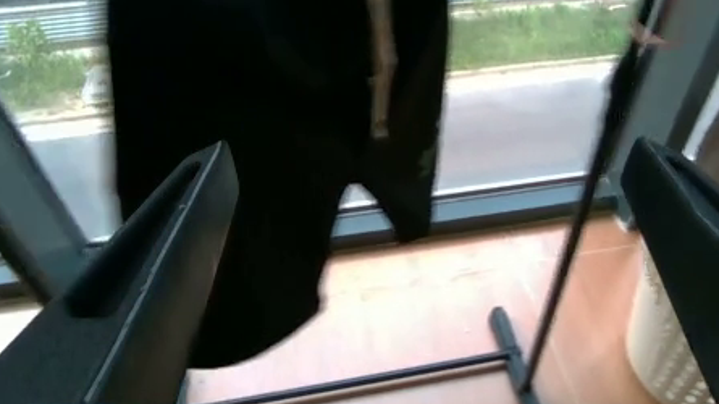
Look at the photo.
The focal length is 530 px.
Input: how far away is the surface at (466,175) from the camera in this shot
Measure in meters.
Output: Depth: 1.614 m.
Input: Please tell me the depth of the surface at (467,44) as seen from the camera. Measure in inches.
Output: About 51.6 in.
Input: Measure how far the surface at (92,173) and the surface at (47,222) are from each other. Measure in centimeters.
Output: It comes to 15.9 cm.
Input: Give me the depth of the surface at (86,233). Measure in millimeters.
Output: Looks like 1552 mm.
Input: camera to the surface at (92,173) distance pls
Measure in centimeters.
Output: It's 142.2 cm away.
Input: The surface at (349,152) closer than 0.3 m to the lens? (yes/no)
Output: No.
